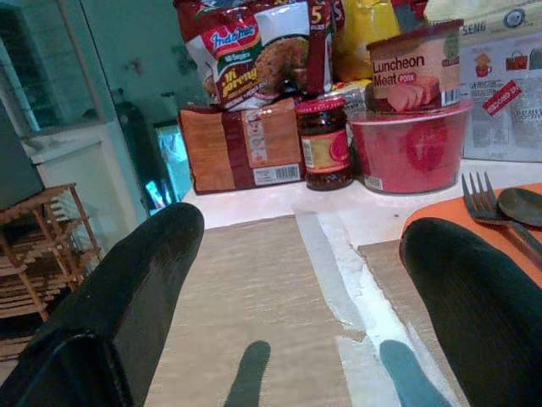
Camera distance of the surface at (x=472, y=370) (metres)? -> 0.071 m.
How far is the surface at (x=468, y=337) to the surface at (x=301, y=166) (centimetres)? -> 40.0 cm.
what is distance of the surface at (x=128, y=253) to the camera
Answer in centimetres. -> 7.3 cm.
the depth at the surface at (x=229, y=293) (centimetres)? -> 25.1 cm.
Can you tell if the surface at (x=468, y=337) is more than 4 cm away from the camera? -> Yes.
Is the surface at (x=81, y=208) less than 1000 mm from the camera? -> No.
